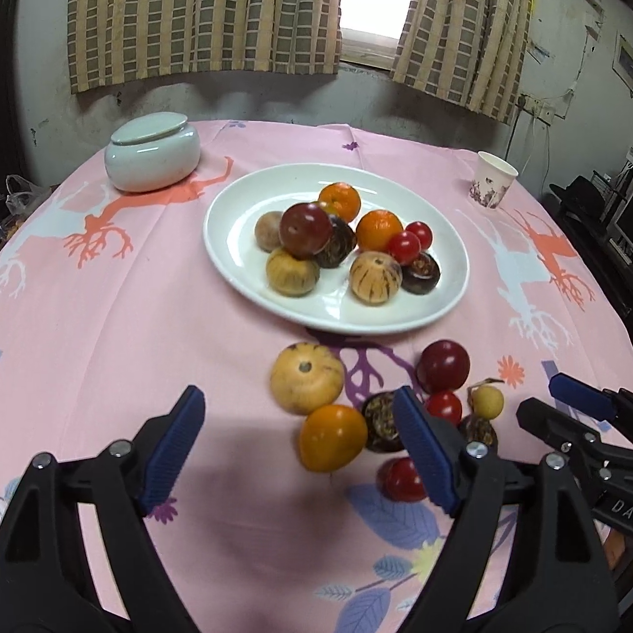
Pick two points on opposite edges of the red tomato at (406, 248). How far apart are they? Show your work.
Real size ≈ 2.7 cm
Edges: (393, 235), (416, 258)
Size in the image = sqrt((416 - 393)^2 + (258 - 235)^2) = 33 px
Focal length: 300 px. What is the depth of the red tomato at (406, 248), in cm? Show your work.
Distance from the camera = focal length * real size / size in the image = 300 * 2.7 / 33 = 24.5 cm
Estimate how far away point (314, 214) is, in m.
0.206
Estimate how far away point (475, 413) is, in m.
0.187
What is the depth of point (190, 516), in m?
0.137
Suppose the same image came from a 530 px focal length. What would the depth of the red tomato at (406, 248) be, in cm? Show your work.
Distance from the camera = focal length * real size / size in the image = 530 * 2.7 / 33 = 43.4 cm
